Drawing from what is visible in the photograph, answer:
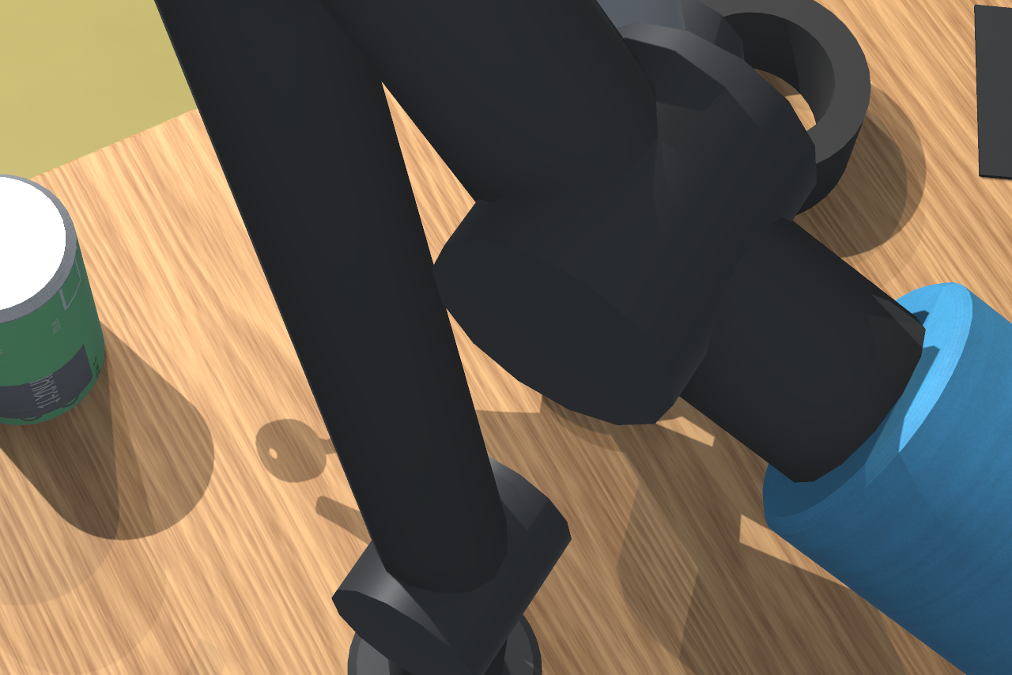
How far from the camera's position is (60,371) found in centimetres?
94.6

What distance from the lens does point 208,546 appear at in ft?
3.15

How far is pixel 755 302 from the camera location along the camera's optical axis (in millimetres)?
474

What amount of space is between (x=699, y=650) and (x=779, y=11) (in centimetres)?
32.3

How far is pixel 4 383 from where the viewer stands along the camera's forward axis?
0.94 meters

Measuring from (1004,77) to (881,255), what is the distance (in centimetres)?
12.9

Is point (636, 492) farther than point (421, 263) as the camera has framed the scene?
Yes

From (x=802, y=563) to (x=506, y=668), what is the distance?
0.512 ft

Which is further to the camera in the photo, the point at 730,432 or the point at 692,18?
the point at 692,18

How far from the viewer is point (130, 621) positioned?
0.94 m

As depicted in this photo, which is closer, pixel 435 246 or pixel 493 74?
pixel 493 74

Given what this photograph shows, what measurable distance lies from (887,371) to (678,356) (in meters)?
0.05

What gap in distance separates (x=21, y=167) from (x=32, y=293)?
2.884ft

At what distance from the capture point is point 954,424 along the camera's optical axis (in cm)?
47.1

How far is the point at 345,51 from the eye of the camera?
0.54 meters

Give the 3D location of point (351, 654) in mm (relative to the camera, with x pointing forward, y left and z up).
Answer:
(906, 66, -136)

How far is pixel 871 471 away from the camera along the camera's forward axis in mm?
472

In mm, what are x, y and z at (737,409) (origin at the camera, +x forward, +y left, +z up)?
(486, -53, -16)

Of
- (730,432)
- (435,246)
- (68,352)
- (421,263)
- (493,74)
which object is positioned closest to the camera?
(493,74)

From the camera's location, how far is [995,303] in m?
1.04

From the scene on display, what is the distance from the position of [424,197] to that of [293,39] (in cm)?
53.0

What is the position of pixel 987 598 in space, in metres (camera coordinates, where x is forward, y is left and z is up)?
(0.482, -0.110, -0.060)

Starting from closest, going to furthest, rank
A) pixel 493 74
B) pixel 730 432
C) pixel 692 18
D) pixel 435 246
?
pixel 493 74 < pixel 730 432 < pixel 692 18 < pixel 435 246
